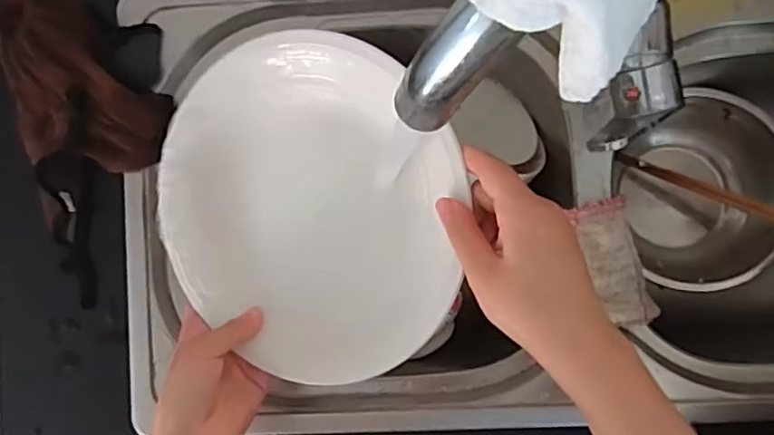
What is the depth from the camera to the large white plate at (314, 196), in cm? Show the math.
Opposite edges: (316, 31), (316, 386)
Physical size across the view: about 23.9 cm
Size in the image = 386 - 31 = 355 px
Focal length: about 620 px
Distance = focal length * physical size / size in the image = 620 * 23.9 / 355 = 41.7 cm
